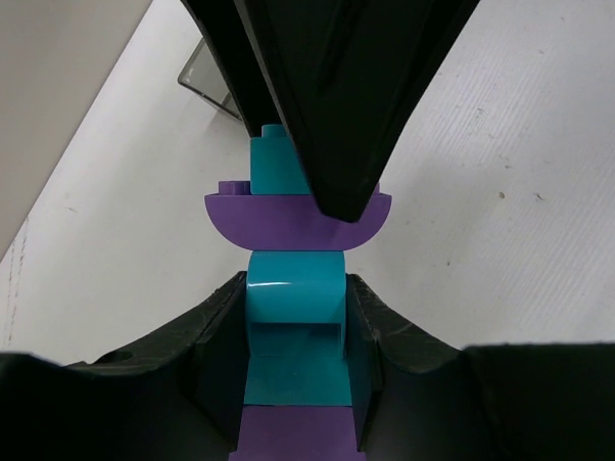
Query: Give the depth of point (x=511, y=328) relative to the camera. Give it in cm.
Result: 30.3 centimetres.
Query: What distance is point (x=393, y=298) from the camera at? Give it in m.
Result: 0.339 metres.
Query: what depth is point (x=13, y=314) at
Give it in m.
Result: 0.496 metres.
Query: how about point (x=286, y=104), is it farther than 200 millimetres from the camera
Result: No.
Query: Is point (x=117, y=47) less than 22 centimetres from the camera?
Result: No.
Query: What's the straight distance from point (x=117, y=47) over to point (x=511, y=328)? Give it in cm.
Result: 54.7 centimetres.
